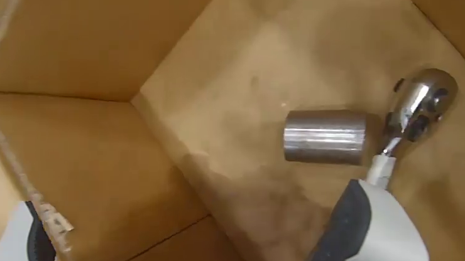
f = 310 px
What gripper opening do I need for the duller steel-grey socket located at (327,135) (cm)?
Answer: About 3.9 cm.
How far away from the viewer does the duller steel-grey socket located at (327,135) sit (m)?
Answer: Somewhere near 0.209 m.
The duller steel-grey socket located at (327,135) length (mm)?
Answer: It comes to about 70 mm.
